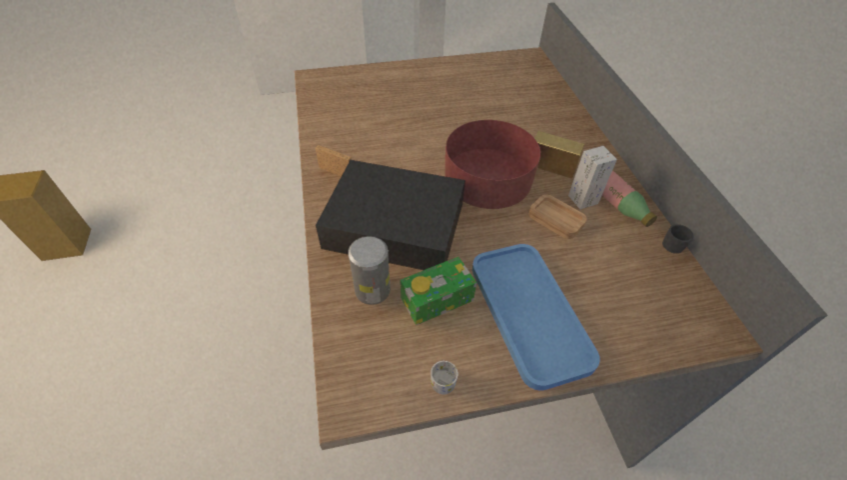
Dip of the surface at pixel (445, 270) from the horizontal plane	0°
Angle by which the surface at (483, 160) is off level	0°
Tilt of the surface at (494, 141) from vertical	2°
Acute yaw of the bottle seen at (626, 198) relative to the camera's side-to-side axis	61°
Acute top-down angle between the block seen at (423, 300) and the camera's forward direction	62°
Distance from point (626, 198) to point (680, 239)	13.4 cm
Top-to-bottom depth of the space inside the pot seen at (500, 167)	8.2 cm
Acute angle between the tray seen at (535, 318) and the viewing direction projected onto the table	18°
